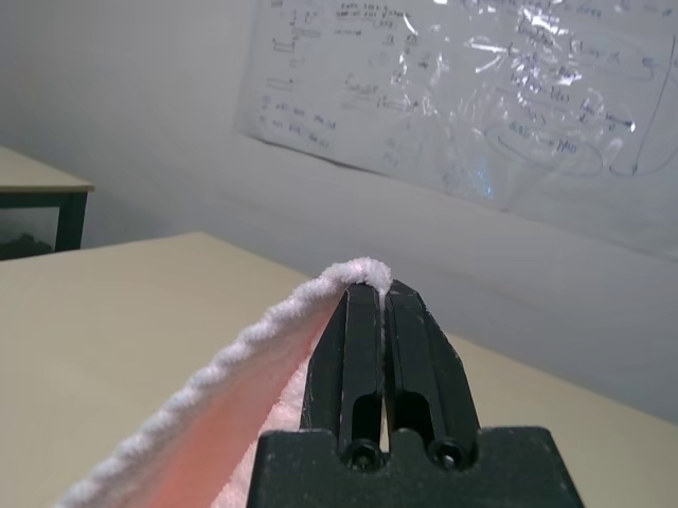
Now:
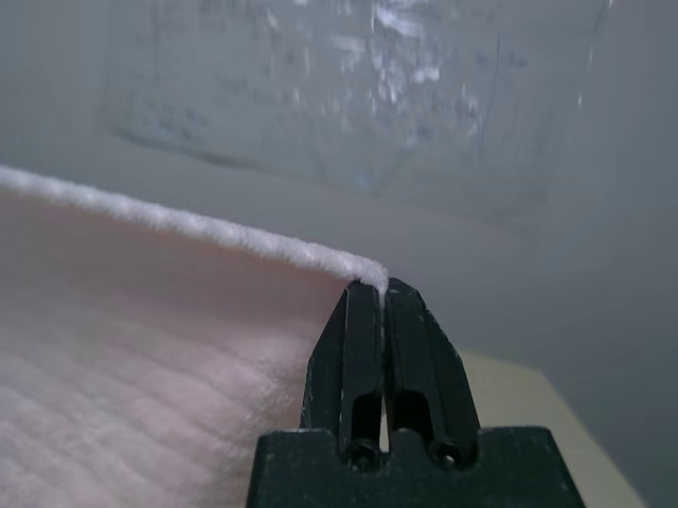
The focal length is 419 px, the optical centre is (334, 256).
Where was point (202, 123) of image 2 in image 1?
[329, 127]
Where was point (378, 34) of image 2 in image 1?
[524, 35]
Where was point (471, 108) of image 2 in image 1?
[627, 120]
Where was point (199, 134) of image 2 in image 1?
[325, 138]
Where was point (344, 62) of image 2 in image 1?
[482, 67]
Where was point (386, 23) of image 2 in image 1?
[534, 22]
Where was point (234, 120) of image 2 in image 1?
[360, 124]
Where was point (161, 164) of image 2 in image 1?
[286, 165]
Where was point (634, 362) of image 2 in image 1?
out of view
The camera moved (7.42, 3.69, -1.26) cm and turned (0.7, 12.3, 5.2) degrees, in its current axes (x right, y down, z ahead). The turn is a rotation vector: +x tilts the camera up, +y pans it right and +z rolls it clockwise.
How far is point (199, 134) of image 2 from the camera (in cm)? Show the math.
Same point in image 1: (325, 138)
Lens distortion: small
With the camera's turn undone = (325, 138) rotated by (-0.7, -12.3, -5.2) degrees = (223, 145)
Parallax in x = 223 - 199 = 24 px
Pixels from centre = 223 - 334 = -111 px
Depth = (focal length * move right - pixels from centre * move ahead) / parallax = (419 * 7.42 - (-111) * (-1.26)) / 24 = (3108.98 - 139.86) / 24 = 2969.12 / 24 = 123.7 cm
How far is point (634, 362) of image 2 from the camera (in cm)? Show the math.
Same point in image 1: out of view, so can't triangulate
Depth by eye ~ 123.8 cm
